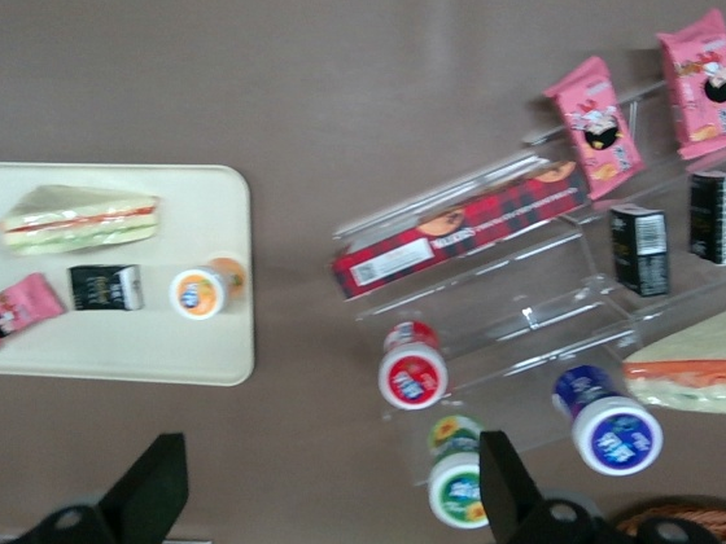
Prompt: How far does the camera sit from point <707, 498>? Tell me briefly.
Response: The range from the camera to point <707, 498> is 60.5 centimeters.

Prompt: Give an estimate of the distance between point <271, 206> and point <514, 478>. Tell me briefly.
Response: Straight-line distance, point <271, 206> to point <514, 478>: 50.2 centimeters.

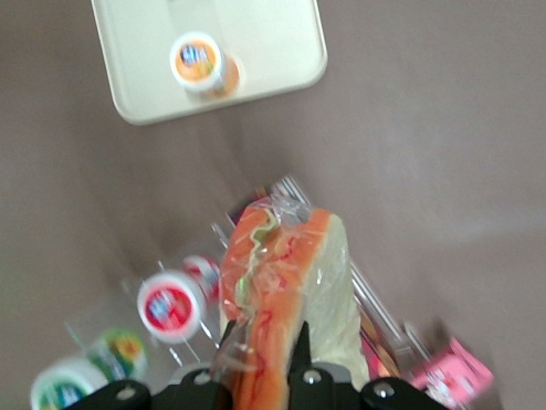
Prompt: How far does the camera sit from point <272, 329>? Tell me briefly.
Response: The range from the camera to point <272, 329> is 13.3 centimeters.

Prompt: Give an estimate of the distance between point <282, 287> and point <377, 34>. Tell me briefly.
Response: Straight-line distance, point <282, 287> to point <377, 34>: 42.0 centimeters.

